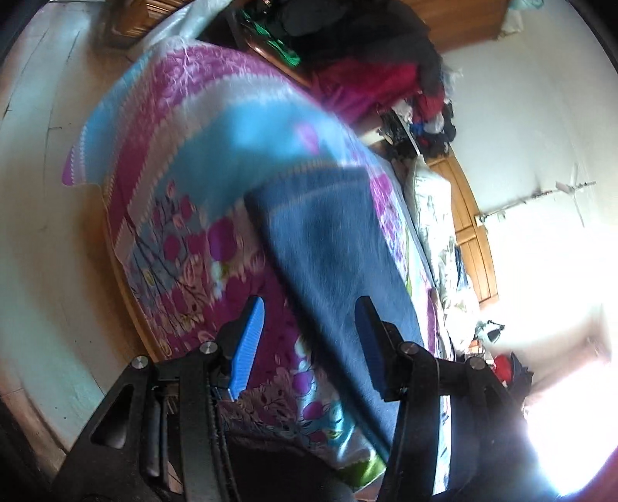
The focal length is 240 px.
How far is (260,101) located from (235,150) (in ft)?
0.205

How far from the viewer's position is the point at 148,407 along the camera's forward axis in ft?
0.155

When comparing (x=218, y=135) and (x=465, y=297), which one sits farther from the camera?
(x=465, y=297)

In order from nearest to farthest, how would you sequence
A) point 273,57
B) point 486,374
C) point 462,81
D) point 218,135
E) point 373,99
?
1. point 486,374
2. point 218,135
3. point 273,57
4. point 373,99
5. point 462,81

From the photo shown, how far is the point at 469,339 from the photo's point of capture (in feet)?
4.567

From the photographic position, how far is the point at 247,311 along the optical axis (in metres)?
0.099

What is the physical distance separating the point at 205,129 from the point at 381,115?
1.211 m

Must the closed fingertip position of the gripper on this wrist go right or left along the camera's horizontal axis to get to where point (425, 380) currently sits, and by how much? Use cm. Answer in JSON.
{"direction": "right", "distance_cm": 3.7}

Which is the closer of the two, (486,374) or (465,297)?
(486,374)

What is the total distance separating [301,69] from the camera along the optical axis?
0.703 m

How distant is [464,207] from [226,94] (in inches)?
79.79

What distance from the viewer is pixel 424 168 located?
128.0 centimetres

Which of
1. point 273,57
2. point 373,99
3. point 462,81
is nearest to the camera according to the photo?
point 273,57

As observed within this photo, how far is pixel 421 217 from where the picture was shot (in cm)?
126.2

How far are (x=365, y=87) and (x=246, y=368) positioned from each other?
1026mm

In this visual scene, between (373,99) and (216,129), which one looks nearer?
(216,129)

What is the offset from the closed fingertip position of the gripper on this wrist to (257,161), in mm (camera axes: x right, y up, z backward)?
(-32, 91, -16)

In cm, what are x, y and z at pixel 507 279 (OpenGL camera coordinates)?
(184.9, -28.7, -158.0)

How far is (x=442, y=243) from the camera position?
1.313 m

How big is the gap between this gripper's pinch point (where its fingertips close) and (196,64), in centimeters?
22.6

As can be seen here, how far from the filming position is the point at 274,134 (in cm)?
16.6

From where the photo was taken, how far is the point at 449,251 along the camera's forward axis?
133.7cm

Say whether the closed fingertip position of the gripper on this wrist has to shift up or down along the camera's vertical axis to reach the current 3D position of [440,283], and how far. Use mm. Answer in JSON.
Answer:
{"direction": "down", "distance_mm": 181}

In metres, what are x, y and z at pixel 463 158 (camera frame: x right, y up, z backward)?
(1.308, 0.739, -1.554)

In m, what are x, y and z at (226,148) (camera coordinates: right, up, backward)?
(-0.053, 0.067, -0.143)

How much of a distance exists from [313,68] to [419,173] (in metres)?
0.908
